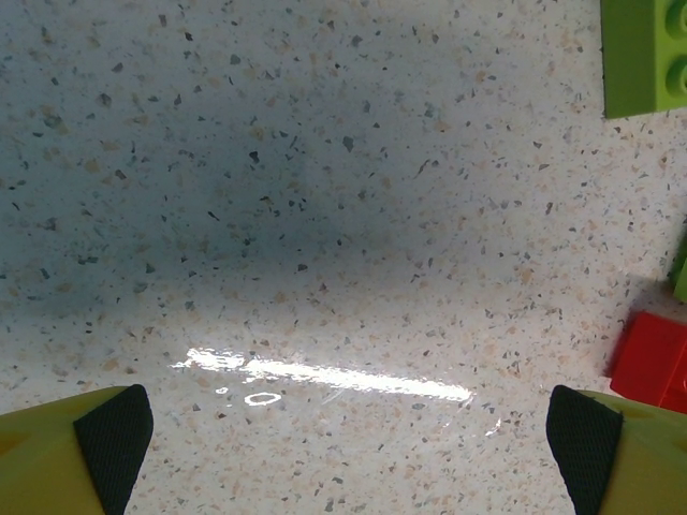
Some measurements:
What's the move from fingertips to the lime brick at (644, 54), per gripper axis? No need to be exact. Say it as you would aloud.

Right by nine centimetres / up by seven centimetres / forward by seven centimetres

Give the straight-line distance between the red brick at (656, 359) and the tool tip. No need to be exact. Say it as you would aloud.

Twelve centimetres

